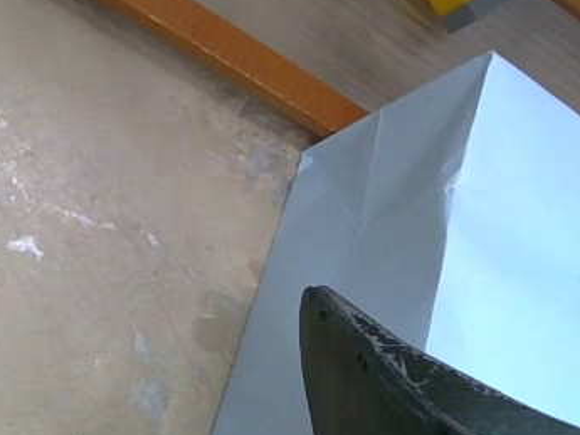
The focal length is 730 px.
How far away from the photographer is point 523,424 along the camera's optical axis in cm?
8.6

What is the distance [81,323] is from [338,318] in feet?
0.54

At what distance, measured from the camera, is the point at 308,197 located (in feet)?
1.03

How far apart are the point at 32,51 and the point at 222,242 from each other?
11.0 cm

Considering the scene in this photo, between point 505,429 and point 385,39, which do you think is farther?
point 385,39

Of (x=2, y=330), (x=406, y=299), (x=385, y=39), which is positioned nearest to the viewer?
(x=406, y=299)

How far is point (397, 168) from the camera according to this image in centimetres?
27.1

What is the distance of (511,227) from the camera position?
0.24 m

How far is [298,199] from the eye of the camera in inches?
12.53

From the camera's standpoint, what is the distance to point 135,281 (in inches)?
10.98

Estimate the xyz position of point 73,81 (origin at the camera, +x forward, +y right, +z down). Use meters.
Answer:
(0.281, -0.088, -0.055)

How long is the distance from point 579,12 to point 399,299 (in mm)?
315

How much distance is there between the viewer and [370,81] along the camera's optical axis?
36.9cm

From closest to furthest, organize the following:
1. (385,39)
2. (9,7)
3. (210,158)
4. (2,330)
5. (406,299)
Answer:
(406,299)
(2,330)
(9,7)
(210,158)
(385,39)

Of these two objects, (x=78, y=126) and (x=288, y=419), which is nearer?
(x=288, y=419)

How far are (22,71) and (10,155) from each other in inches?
1.38

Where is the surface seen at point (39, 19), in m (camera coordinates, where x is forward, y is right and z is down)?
(0.278, -0.101, -0.080)

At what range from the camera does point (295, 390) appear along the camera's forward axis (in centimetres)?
25.5

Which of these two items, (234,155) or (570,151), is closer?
(570,151)

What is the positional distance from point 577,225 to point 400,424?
0.18 m

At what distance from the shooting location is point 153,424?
0.27 metres

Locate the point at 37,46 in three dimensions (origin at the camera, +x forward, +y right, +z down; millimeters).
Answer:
(275, -101, -69)

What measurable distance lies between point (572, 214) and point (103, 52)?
0.607 ft
